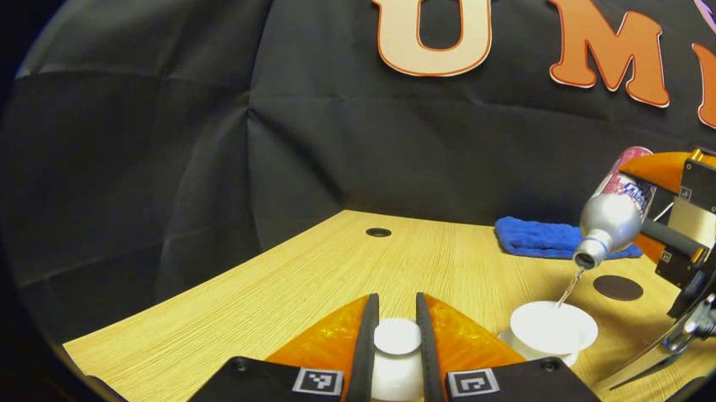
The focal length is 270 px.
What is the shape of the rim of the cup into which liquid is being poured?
Round

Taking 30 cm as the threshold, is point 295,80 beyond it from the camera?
Yep.

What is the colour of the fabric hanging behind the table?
Black

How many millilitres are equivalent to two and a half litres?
Two and a half litres are equivalent to 2,500 millilitres.

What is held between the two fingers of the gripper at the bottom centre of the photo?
A white object with a rounded top

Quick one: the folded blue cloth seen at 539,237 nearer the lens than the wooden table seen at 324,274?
Nope.

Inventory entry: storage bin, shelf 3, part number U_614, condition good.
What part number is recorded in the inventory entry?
U_614

